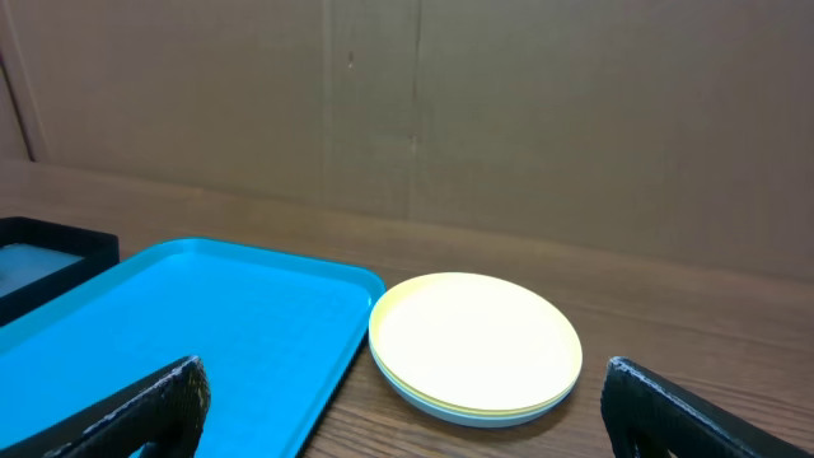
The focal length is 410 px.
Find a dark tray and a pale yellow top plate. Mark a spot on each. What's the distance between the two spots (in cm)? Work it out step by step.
Dark tray: at (85, 266), depth ≈ 42.3 cm
Pale yellow top plate: at (473, 339), depth ≈ 38.6 cm
Offset in the image plane ≈ 40.0 cm
Depth offset = 42.3 - 38.6 = 3.7 cm
Straight-line distance = √(offset in the image plane² + depth offset²) = √(40.0² + 3.7²) = 40.2 cm
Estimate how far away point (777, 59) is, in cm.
46.3
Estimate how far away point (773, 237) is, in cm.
53.0
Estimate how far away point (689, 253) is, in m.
0.566
